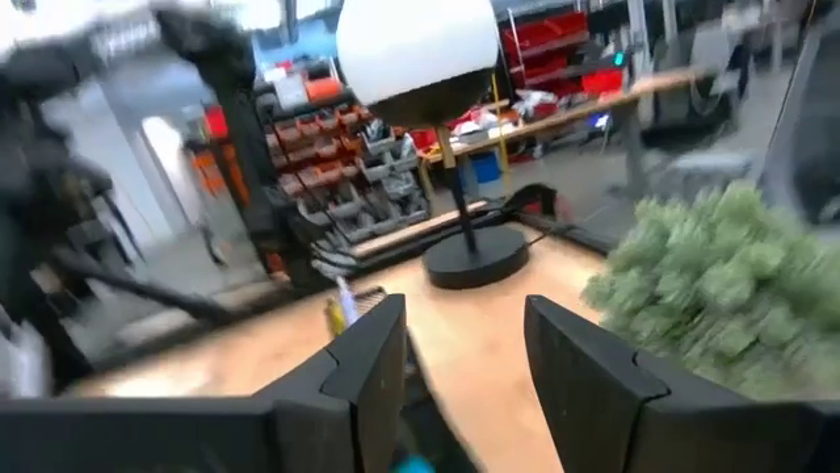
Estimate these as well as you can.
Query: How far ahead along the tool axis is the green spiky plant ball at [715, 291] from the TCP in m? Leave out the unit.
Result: 0.082
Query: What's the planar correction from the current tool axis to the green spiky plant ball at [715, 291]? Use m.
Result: right by 0.129 / down by 0.037
